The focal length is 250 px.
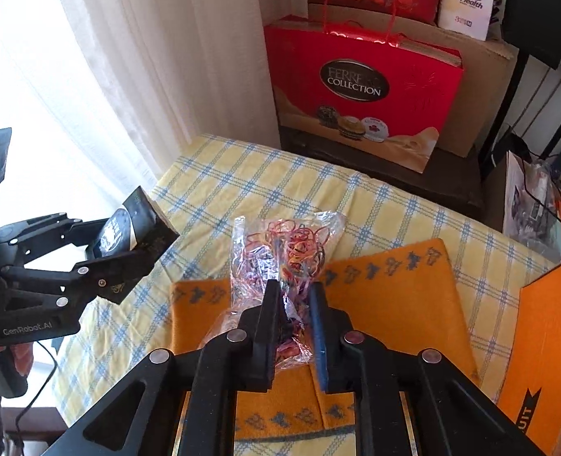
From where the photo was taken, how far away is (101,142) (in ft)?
0.775

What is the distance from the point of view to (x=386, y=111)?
1.192ft

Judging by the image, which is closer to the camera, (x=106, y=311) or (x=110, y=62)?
(x=110, y=62)

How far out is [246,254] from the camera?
0.515ft

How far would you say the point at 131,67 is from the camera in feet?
0.577

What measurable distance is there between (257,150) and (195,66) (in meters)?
0.155

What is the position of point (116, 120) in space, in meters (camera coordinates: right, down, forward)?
(-0.174, -0.111, 0.207)

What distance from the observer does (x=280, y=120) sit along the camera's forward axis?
0.510 metres

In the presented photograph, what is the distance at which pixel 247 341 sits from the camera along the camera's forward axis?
0.076 m

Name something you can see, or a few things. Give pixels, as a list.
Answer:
- orange box (555,344)
- rubber-band bag (287,253)

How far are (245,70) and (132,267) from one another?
29.3 centimetres

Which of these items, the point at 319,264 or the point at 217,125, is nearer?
the point at 319,264

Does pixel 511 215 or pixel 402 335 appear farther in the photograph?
pixel 511 215

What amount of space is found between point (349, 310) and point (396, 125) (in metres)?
0.348

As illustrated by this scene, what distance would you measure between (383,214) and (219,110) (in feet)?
0.949

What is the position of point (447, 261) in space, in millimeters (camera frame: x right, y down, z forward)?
(124, 26, 160)

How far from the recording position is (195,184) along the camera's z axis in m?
0.254

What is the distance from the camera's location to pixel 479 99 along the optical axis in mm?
307
